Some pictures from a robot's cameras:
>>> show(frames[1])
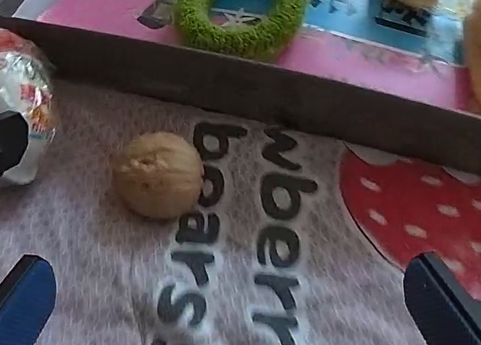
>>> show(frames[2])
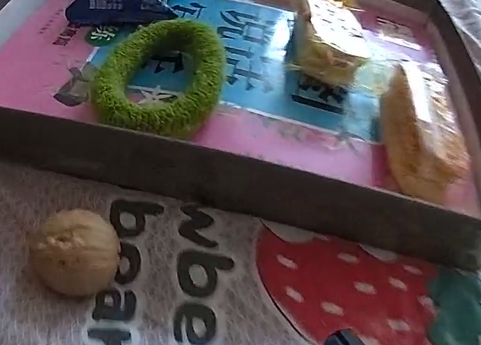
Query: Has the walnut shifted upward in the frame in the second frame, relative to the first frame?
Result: no
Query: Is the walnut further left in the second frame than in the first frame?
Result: yes
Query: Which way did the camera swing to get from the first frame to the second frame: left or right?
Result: right
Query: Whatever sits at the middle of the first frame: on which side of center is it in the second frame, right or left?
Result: left
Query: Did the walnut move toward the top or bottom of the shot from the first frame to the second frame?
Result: bottom
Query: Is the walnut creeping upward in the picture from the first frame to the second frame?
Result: no
